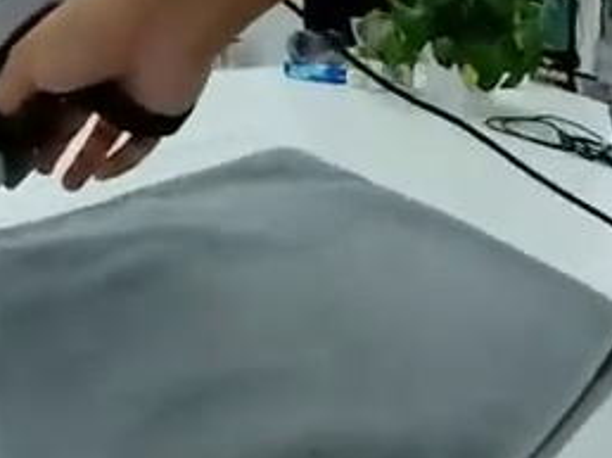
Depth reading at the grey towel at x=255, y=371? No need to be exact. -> 22 cm
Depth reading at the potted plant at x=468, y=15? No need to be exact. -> 83 cm
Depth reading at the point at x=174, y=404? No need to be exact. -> 19 cm
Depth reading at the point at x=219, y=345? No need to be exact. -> 23 cm
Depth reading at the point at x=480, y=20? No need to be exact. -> 82 cm
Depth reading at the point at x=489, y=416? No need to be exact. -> 20 cm
